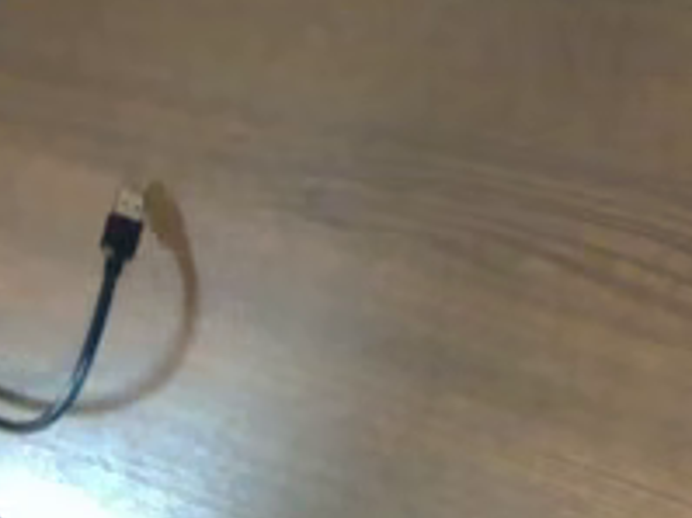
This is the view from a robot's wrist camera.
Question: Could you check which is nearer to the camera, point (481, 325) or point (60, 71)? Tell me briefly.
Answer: Point (481, 325).

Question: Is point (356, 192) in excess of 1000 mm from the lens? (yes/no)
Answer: No

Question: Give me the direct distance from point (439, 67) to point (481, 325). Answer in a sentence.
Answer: It comes to 109 mm.

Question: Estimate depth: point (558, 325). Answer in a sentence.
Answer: Its depth is about 444 mm.

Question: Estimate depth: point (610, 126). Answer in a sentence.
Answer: The camera is 435 mm from point (610, 126).

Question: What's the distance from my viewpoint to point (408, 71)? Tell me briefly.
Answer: Close to 480 mm.

